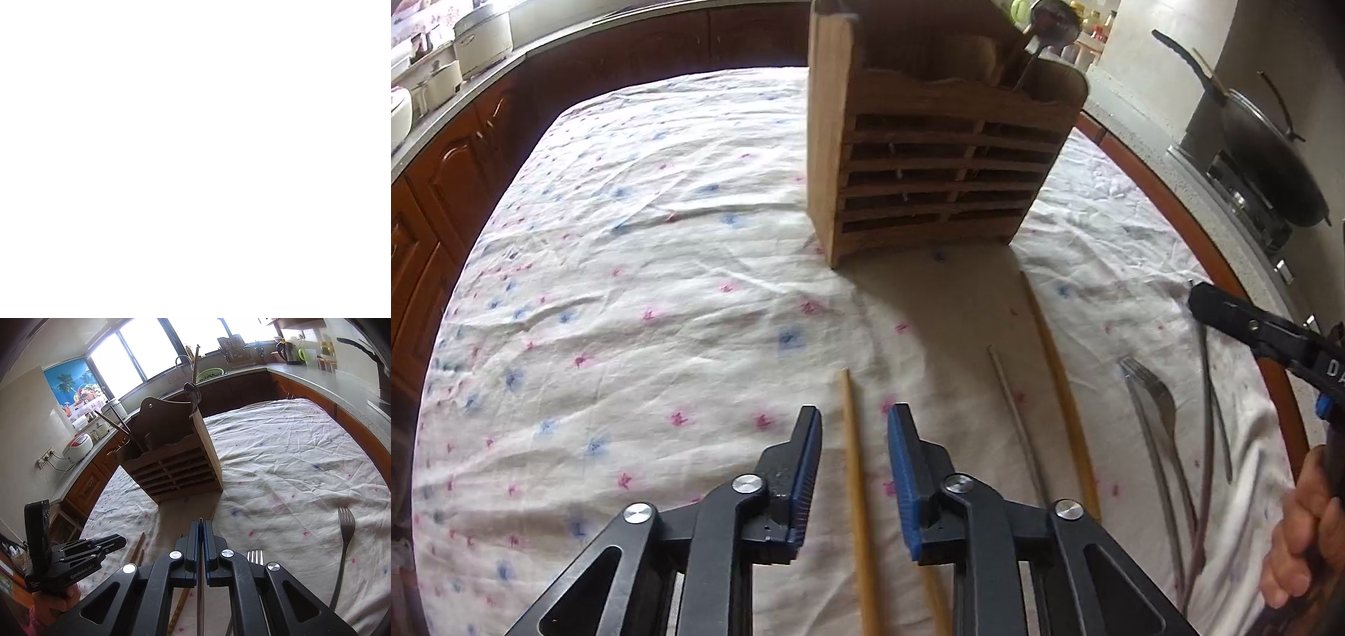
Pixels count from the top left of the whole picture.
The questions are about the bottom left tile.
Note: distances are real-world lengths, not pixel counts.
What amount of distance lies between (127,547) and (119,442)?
4.233ft

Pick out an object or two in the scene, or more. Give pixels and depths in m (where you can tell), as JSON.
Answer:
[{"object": "wooden utensil holder", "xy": [175, 465], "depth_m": 0.229}, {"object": "thin metal utensil", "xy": [201, 587]}]

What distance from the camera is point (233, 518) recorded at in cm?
21.8

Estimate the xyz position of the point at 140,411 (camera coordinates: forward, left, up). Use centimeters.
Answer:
(22.6, 10.2, 13.0)

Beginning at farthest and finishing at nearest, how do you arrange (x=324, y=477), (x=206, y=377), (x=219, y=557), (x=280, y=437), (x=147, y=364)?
(x=147, y=364) > (x=206, y=377) > (x=280, y=437) > (x=324, y=477) > (x=219, y=557)

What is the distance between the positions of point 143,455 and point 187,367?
177.5 centimetres

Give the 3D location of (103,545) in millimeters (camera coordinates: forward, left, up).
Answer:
(178, 141, -87)

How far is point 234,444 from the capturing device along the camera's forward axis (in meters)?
0.344

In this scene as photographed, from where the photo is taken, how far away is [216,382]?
1.057 meters

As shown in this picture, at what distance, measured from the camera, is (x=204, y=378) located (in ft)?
4.163

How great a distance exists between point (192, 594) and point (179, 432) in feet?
0.803

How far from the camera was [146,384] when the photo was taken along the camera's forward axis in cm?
158.4

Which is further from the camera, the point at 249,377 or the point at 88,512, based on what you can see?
the point at 249,377

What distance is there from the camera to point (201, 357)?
4.158 feet

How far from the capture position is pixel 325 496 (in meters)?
0.165

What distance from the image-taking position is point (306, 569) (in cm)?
12.2

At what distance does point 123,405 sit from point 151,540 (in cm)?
237.3

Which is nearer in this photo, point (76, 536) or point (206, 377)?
point (76, 536)
